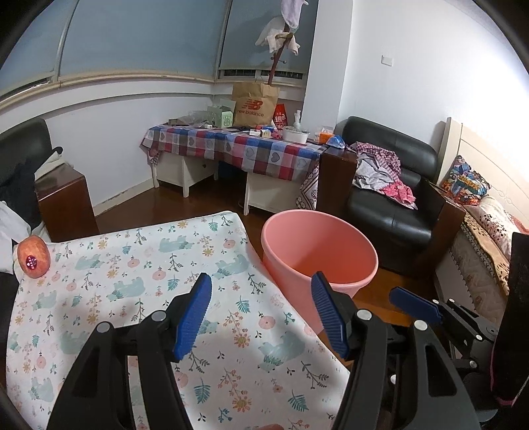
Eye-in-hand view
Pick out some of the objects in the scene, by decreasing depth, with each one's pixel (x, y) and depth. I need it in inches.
- red package: [279, 118], 61.2 in
- green box: [221, 116], 50.9 in
- brown paper bag: [256, 102], 50.2 in
- plaid tablecloth: [282, 160], 41.7 in
- pink clothing: [397, 190], 41.5 in
- black leather armchair: [406, 241], 35.0 in
- pink plastic bucket: [297, 244], 18.8 in

